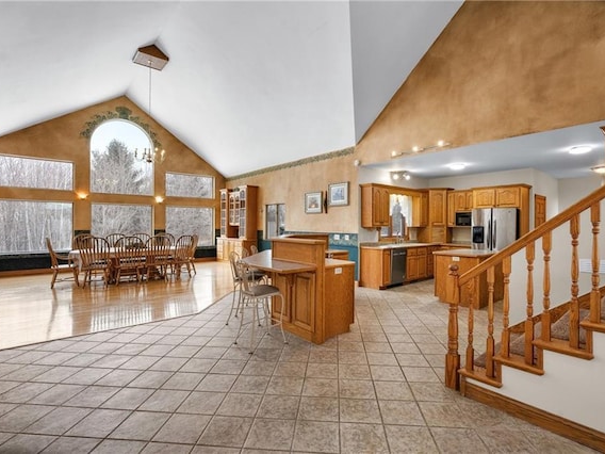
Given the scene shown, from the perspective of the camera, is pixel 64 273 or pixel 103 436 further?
pixel 64 273

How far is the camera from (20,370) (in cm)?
279

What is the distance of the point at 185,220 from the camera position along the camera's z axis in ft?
33.1

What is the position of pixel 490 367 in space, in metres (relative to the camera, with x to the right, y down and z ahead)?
(1.38, 1.03, 2.25)

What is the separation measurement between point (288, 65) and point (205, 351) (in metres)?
4.67

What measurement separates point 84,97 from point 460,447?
31.1 feet

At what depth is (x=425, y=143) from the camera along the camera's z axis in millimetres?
5194

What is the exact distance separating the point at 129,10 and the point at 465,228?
7.88 metres

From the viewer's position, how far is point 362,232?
6622mm

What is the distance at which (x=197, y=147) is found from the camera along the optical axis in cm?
974

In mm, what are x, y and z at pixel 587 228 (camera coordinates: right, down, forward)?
(2669, 14, 2847)

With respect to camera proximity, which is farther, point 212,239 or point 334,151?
point 212,239

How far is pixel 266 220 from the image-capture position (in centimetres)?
936

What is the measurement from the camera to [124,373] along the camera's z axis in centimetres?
274

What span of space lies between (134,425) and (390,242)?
20.3ft

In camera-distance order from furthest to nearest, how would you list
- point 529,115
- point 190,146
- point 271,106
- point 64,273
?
1. point 190,146
2. point 64,273
3. point 271,106
4. point 529,115

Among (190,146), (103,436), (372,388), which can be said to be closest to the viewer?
(103,436)

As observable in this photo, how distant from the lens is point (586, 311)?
2448mm

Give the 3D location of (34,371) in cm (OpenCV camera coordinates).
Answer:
(-236, 127, 277)

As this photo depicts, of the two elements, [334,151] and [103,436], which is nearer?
[103,436]

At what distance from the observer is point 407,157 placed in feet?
18.4

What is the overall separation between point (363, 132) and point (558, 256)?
13.4 ft

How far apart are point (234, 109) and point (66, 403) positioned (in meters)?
6.31
